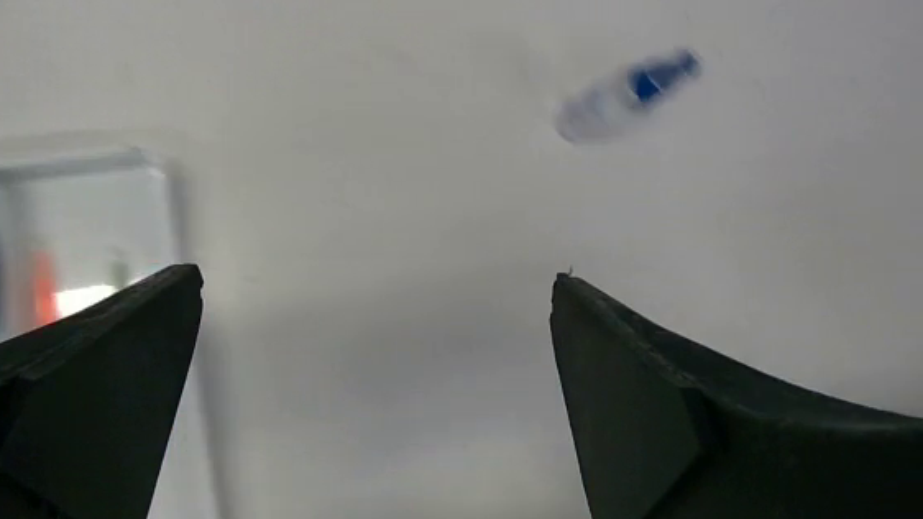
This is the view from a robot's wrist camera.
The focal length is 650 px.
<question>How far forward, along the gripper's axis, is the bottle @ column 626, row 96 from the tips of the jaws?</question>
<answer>23.3 centimetres.</answer>
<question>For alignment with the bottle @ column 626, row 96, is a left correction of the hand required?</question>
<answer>No.</answer>
